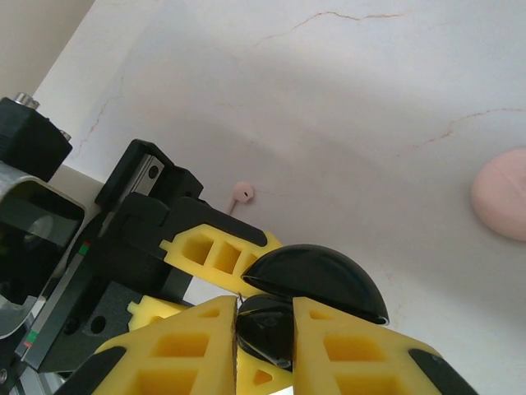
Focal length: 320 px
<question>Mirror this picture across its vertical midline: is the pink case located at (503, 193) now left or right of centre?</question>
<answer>left</answer>
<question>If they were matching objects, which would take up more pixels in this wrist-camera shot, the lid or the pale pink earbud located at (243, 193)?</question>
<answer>the lid</answer>
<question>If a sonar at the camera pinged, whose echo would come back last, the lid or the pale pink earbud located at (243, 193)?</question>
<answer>the pale pink earbud</answer>
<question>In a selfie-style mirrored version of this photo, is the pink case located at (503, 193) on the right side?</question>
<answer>no</answer>
